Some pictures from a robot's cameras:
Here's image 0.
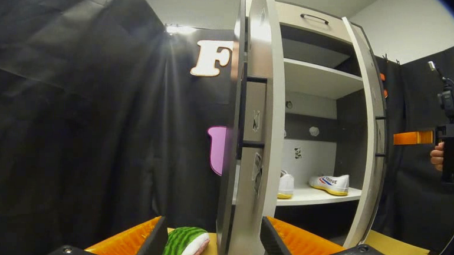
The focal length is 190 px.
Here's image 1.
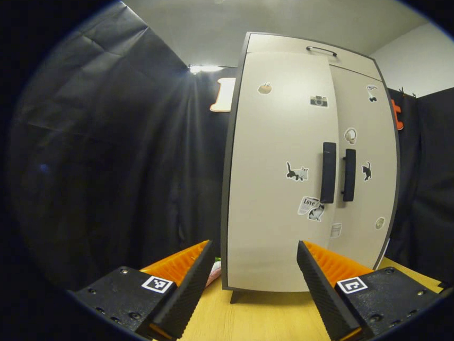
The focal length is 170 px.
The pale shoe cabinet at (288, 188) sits 11.1 inches from the camera.
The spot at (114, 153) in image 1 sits 22.3 inches from the camera.
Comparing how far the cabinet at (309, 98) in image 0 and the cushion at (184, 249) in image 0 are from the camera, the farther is the cabinet.
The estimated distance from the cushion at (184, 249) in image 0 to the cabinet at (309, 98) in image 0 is 33.1 inches.
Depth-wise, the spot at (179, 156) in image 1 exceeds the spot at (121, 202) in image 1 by 13.4 inches.
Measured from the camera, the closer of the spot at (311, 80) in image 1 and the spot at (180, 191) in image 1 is the spot at (311, 80) in image 1.
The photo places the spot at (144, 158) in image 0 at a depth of 38.0 inches.
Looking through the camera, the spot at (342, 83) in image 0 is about 24.0 inches away.
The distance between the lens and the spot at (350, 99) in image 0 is 27.1 inches.
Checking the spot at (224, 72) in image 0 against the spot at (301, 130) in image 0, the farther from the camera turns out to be the spot at (224, 72) in image 0.
